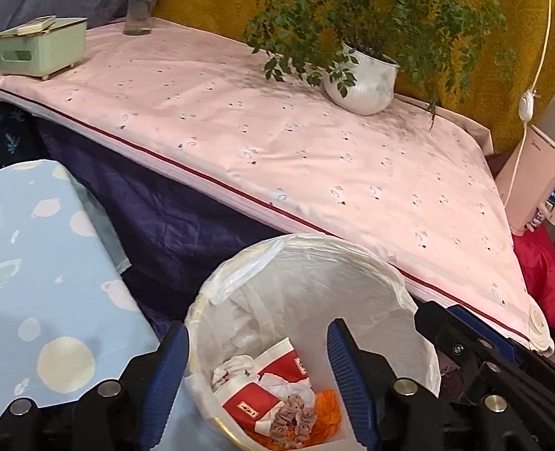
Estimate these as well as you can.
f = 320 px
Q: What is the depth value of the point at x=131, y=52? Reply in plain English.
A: About 67.3 centimeters from the camera.
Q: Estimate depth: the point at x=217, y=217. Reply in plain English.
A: Around 65.4 centimeters.
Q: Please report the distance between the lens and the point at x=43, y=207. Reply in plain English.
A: I'd say 31.1 centimeters.
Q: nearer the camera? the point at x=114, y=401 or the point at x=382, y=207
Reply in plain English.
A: The point at x=114, y=401, it seems.
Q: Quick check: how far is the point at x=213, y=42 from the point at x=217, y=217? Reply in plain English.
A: That's roughly 60.1 centimeters.
